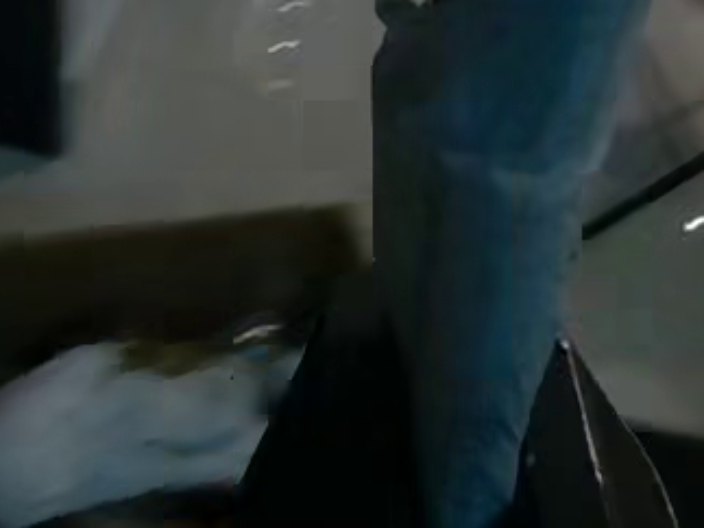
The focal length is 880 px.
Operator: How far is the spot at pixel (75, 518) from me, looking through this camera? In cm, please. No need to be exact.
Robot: 70cm
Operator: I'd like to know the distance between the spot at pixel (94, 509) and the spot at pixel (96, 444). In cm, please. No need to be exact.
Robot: 8cm
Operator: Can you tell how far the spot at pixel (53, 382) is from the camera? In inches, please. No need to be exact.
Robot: 26in
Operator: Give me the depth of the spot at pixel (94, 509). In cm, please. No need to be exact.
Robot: 70cm
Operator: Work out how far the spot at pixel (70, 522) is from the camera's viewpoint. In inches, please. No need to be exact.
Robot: 28in
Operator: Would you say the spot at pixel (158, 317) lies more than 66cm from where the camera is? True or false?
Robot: true
